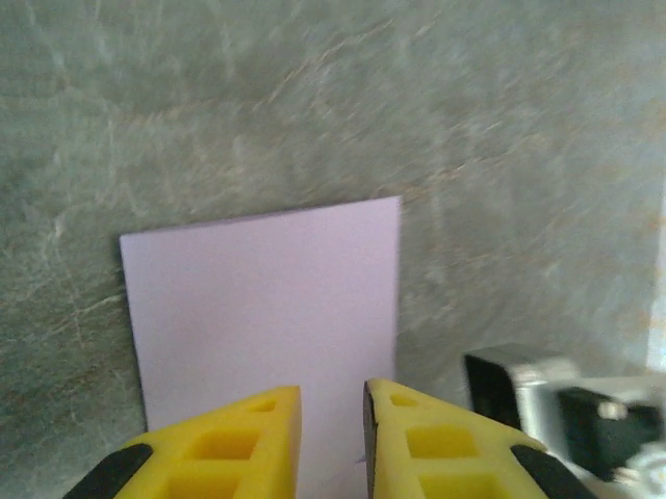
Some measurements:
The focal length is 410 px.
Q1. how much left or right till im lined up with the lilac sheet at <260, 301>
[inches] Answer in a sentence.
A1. Compared with the fingertips, the lilac sheet at <260, 301> sits off to the side by 0.9 in left.

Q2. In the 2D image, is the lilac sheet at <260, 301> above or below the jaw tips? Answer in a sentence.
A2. The lilac sheet at <260, 301> appears above the jaw tips in the 2D image.

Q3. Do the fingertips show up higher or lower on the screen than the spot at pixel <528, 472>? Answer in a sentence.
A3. In the image, the fingertips appear higher than the spot at pixel <528, 472>.

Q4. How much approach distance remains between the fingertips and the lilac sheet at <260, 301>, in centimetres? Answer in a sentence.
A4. The forward offset of the lilac sheet at <260, 301> from the gripper's fingertips along the gripper's pointing direction is 3.5 cm.

